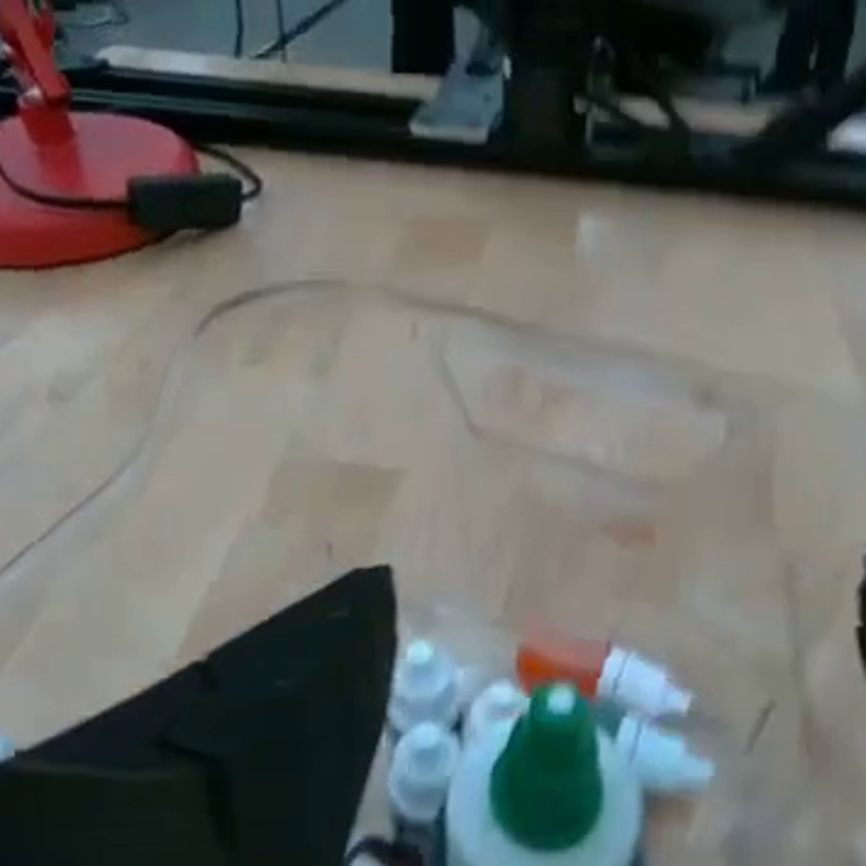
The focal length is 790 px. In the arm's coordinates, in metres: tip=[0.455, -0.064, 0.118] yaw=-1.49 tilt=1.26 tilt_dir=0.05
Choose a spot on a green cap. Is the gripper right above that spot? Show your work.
Green cap: pixel (550, 757)
Spot straight below the gripper: (571, 826)
Error right in the picture ≈ -0.005 m
Error up in the picture ≈ 0.007 m
Picture right, in the arm's axes = (cos(yaw), sin(yaw)) = (cos(-1.49), sin(-1.49)) = (0.081, -0.997)
Picture up, in the arm's axes = (-sin(yaw), cos(yaw)) = (0.997, 0.081)
Move = error right · picture right + error up · picture up = -0.005 · (0.081, -0.997) + 0.007 · (0.997, 0.081) = (0.007, 0.006) m
Goal = tip + move = (0.455, -0.064) + (0.007, 0.006) = (0.462, -0.058) m
Distance to move = √(0.007² + 0.006²) = 0.009 m
Lined up (within 0.02 m)? 0.009 < 0.02, so yes
